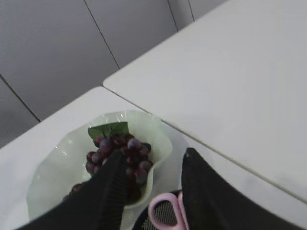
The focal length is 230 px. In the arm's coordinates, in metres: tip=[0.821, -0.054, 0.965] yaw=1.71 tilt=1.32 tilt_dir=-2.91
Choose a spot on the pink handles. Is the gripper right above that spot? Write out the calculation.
Pink handles: pixel (165, 211)
Where the gripper would land: (184, 219)
Gap right in the picture ≈ -0.016 m
Gap up in the picture ≈ 0.013 m
Picture right, in the arm's axes = (cos(yaw), sin(yaw)) = (cos(1.71), sin(1.71)) = (-0.139, 0.990)
Picture up, in the arm's axes = (-sin(yaw), cos(yaw)) = (-0.990, -0.139)
Move = gap right × picture right + gap up × picture up = -0.016 × (-0.139, 0.990) + 0.013 × (-0.990, -0.139) = (-0.011, -0.018) m
Target = tip + move = (0.821, -0.054) + (-0.011, -0.018) = (0.810, -0.072) m
Distance to move = √((-0.011)² + (-0.018)²) = 0.021 m
Lined up (within 0.02 m)? 0.021 ≥ 0.02, so no
